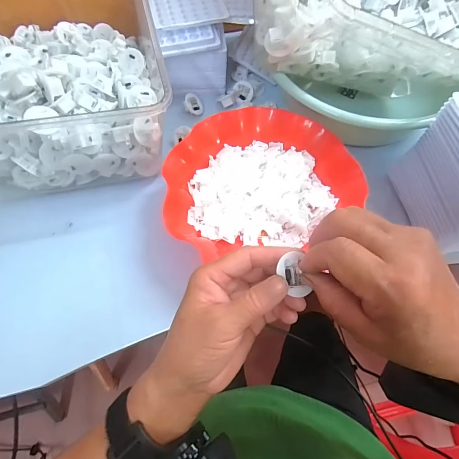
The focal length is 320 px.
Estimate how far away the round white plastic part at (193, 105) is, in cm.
47.1
